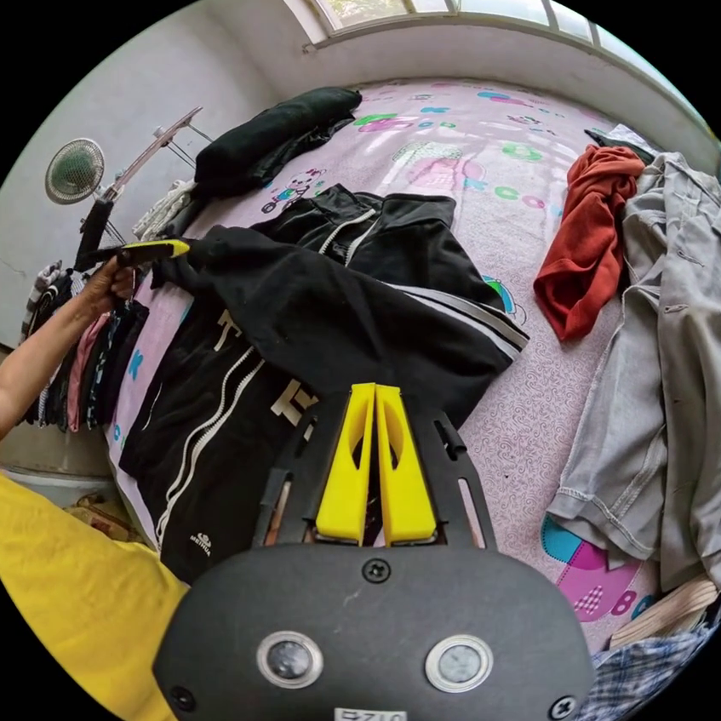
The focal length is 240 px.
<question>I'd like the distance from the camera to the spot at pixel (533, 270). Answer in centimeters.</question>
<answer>I'd say 23.2 centimeters.</answer>
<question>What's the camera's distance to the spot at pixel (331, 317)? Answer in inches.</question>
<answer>Estimated at 9.4 inches.</answer>
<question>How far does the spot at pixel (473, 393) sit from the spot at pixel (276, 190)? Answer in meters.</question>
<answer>Close to 0.618 meters.</answer>
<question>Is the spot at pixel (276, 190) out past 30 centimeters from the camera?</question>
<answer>yes</answer>
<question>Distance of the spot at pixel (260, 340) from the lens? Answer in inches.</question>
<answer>Around 9.9 inches.</answer>
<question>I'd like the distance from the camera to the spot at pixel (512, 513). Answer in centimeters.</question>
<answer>The depth is 16.2 centimeters.</answer>
